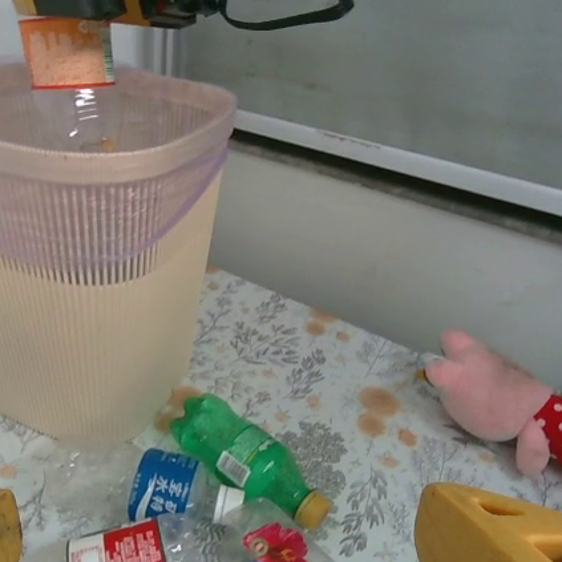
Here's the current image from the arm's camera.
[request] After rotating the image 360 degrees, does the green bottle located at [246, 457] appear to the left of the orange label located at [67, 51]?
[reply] No
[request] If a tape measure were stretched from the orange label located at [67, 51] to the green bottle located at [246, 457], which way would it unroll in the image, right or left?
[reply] Right
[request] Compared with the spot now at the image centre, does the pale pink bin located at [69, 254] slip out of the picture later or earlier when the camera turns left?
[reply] Later
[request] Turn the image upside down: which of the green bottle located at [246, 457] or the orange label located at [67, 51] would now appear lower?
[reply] The orange label
